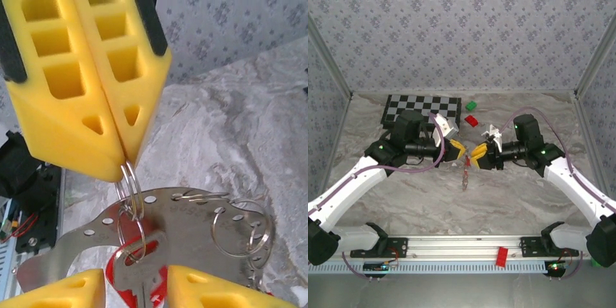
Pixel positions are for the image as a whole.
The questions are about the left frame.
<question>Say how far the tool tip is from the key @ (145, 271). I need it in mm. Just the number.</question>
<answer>24</answer>
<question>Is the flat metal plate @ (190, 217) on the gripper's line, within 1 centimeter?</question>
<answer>No.</answer>
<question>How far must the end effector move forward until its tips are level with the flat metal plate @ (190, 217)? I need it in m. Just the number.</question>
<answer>0.028</answer>
